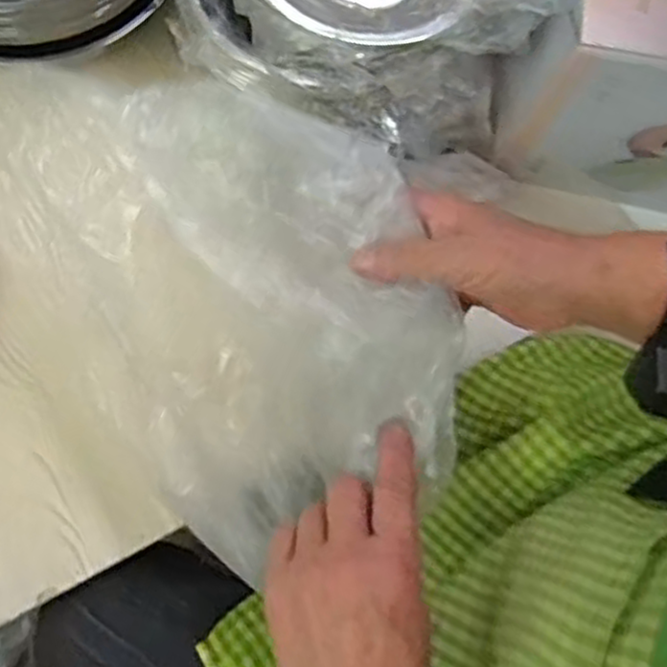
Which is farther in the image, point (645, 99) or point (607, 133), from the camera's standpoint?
point (607, 133)

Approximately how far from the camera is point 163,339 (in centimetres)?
41.6

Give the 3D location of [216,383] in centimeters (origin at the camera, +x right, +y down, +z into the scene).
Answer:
(-6.7, 2.6, 42.5)

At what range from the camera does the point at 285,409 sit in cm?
43.3

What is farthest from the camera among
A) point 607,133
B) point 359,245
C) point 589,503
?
point 607,133

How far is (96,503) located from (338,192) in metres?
0.259

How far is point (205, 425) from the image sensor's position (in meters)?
0.428

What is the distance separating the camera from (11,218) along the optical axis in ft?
1.294

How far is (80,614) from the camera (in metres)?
0.484

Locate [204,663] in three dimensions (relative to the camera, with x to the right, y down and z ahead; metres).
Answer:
(-0.077, 0.182, 0.462)

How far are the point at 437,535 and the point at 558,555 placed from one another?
0.097 metres

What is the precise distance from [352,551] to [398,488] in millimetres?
40

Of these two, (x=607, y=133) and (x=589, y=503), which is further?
(x=607, y=133)

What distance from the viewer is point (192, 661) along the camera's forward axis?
1.554ft

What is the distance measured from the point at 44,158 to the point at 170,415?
0.161m

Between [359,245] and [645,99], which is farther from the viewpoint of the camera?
[645,99]

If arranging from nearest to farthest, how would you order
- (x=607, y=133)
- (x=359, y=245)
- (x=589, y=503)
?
(x=359, y=245), (x=589, y=503), (x=607, y=133)

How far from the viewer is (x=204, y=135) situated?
0.401m

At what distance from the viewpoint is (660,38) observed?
0.431 m

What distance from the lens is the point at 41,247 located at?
39.7 cm

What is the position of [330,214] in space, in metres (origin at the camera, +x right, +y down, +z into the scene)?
(-0.003, -0.068, 0.414)

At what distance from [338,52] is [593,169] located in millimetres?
228

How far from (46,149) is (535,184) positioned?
37.0 centimetres
